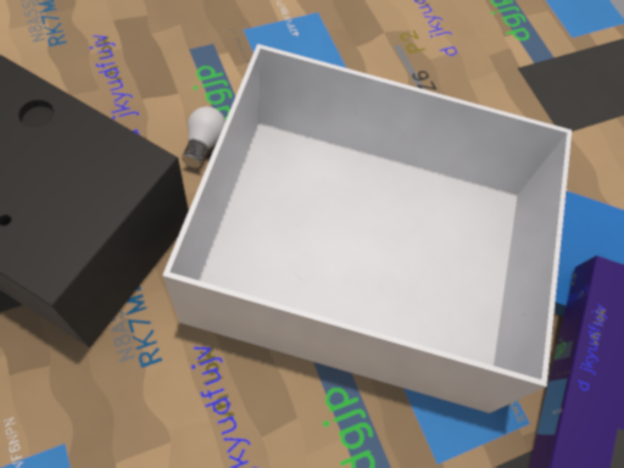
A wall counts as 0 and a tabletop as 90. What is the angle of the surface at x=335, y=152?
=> 90°
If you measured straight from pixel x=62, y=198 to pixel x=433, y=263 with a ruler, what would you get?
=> 0.20 metres
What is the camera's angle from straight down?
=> 26°
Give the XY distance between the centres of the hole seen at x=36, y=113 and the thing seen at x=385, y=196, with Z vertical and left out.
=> 0.17 metres
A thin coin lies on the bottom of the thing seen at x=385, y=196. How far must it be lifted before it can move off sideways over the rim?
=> 0.07 metres
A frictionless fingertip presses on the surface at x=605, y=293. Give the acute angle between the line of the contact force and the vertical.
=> 8°
